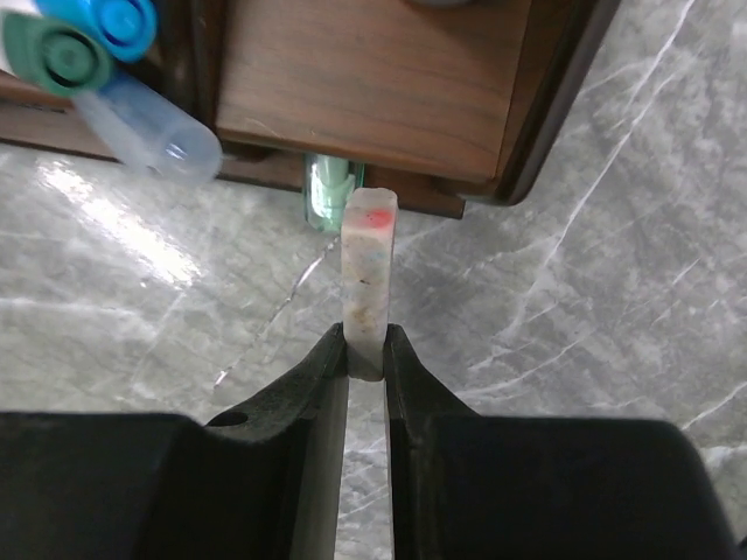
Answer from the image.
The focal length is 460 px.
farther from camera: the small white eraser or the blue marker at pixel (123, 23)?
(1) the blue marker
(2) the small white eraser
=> 2
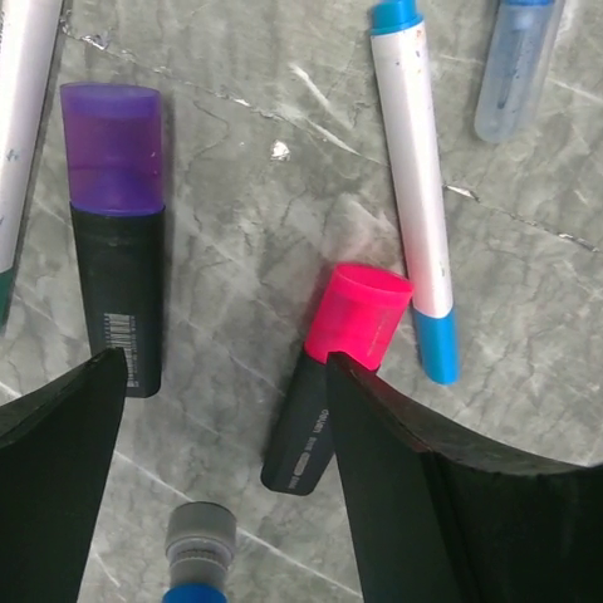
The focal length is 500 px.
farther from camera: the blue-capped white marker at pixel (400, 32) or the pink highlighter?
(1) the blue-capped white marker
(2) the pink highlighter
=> 2
